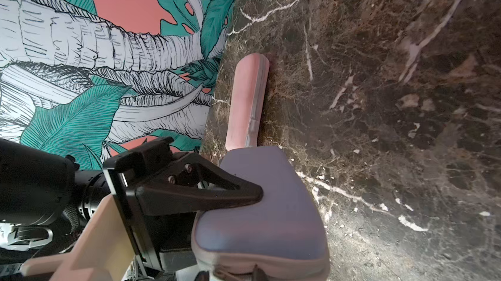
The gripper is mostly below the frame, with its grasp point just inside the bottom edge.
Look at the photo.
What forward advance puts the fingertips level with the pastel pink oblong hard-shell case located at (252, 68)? 325 millimeters
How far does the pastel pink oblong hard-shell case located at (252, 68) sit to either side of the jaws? right 42 millimeters
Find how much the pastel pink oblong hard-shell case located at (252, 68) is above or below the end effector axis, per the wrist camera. up 76 millimeters
